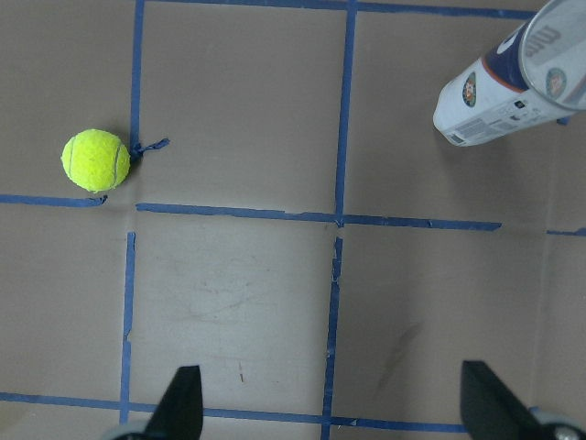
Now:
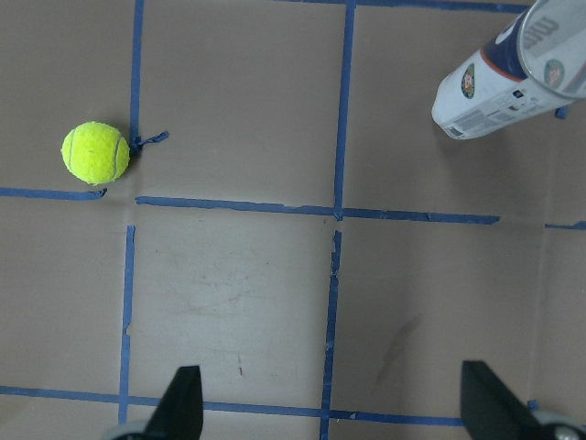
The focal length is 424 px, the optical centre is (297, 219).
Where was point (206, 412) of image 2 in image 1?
[206, 418]
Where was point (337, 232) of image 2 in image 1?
[338, 239]
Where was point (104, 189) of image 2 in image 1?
[105, 196]
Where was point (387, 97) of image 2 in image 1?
[388, 104]
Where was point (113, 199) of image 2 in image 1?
[114, 206]
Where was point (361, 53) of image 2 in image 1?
[362, 59]
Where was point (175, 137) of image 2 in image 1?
[175, 144]
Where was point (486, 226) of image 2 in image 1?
[488, 233]
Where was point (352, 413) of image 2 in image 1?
[354, 420]
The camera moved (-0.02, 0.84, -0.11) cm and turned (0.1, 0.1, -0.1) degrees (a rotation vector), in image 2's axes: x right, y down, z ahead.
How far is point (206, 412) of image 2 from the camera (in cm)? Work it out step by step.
Match in image 1: (206, 418)
Lens distortion: small
With the camera's turn undone = (206, 418) rotated by (-0.1, -0.1, 0.1) degrees = (205, 419)
Shift in y = 419 - 412 = 7 px, too small to triangulate
Depth by eye ~ 50.5 cm
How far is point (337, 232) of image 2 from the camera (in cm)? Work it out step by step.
Match in image 1: (338, 239)
Lens distortion: small
With the camera's turn undone = (338, 239) rotated by (-0.1, -0.1, 0.1) degrees = (337, 240)
Shift in y = 240 - 232 = 8 px, too small to triangulate
Depth by eye ~ 49.0 cm
